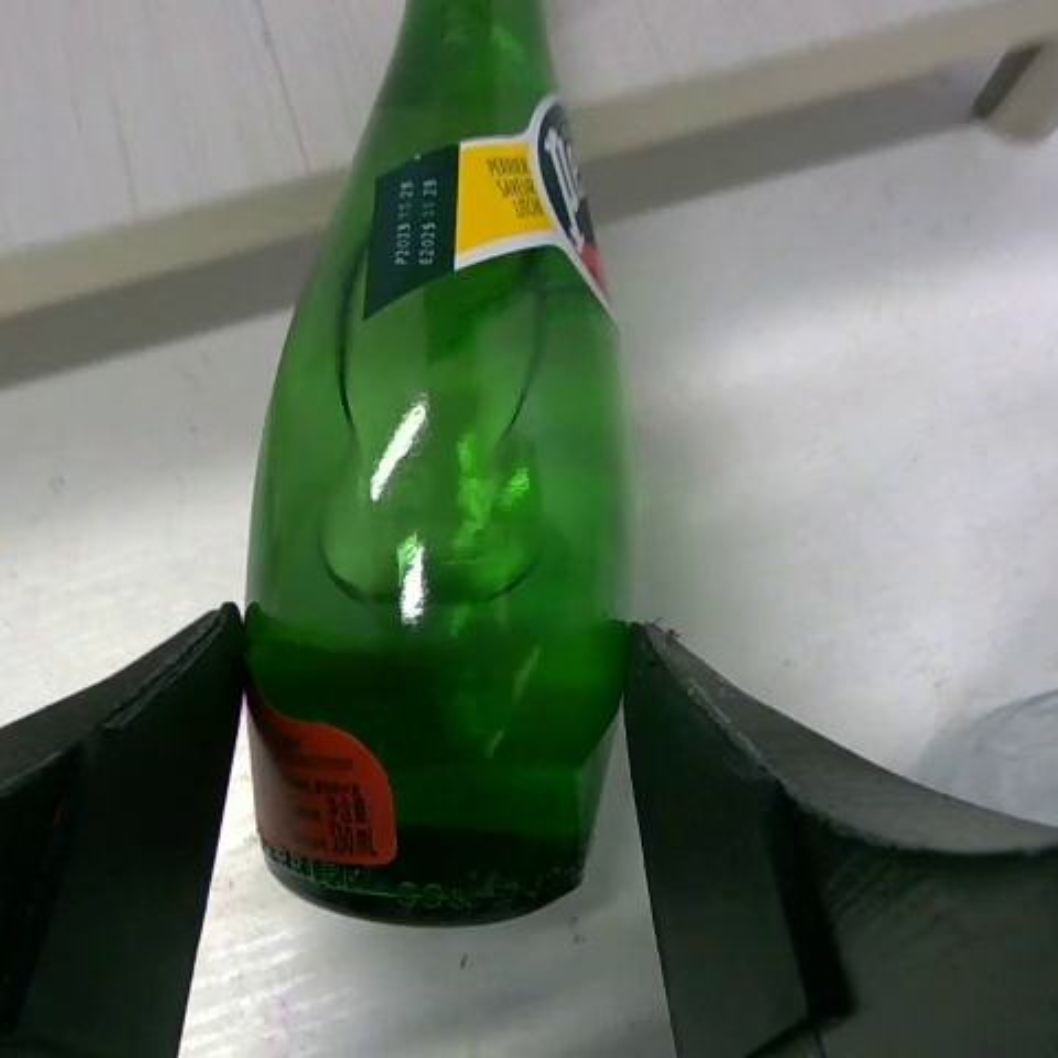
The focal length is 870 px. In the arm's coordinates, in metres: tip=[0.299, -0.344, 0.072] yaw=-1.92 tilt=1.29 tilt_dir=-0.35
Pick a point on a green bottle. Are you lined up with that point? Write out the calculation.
Green bottle: at (439, 633)
Where the gripper would land if lowered vertically: (438, 637)
Gap right in the picture: about 0.001 m
Gap up in the picture: about -0.007 m
Picture right, in the arm's axes = (cos(yaw), sin(yaw)) = (cos(-1.92), sin(-1.92)) = (-0.342, -0.940)
Picture up, in the arm's axes = (-sin(yaw), cos(yaw)) = (0.940, -0.342)
Move = gap right * picture right + gap up * picture up = 0.001 * (-0.342, -0.940) + (-0.007) * (0.940, -0.342) = (-0.007, 0.001) m
Goal = tip + move = (0.299, -0.344) + (-0.007, 0.001) = (0.292, -0.343) m
Distance to move = sqrt((-0.007)^2 + 0.001^2) = 0.007 m
Lined up (within 0.02 m)? 0.007 < 0.02, so yes
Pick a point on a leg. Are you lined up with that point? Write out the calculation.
Leg: at (1037, 87)
Where the gripper would land if lowered vertically: (438, 637)
Gap right in the picture: about 0.162 m
Gap up in the picture: about 0.170 m
Picture right, in the arm's axes = (cos(yaw), sin(yaw)) = (cos(-1.92), sin(-1.92)) = (-0.342, -0.940)
Picture up, in the arm's axes = (-sin(yaw), cos(yaw)) = (0.940, -0.342)
Move = gap right * picture right + gap up * picture up = 0.162 * (-0.342, -0.940) + 0.170 * (0.940, -0.342) = (0.104, -0.210) m
Goal = tip + move = (0.299, -0.344) + (0.104, -0.210) = (0.403, -0.554) m
Distance to move = sqrt(0.104^2 + (-0.210)^2) = 0.234 m
Lined up (within 0.02 m)? 0.234 >= 0.02, so no
